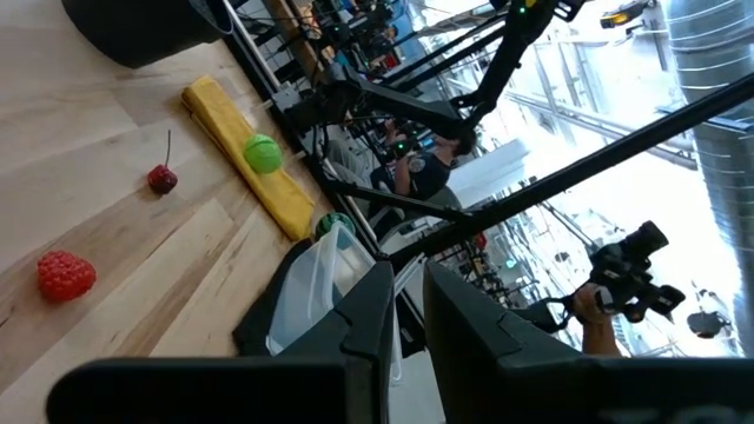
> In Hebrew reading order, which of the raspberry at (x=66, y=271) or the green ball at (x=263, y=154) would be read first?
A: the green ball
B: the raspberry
A
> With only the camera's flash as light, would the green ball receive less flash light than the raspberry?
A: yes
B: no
A
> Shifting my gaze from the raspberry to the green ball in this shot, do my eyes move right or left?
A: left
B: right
B
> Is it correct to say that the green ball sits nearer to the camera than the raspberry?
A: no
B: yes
A
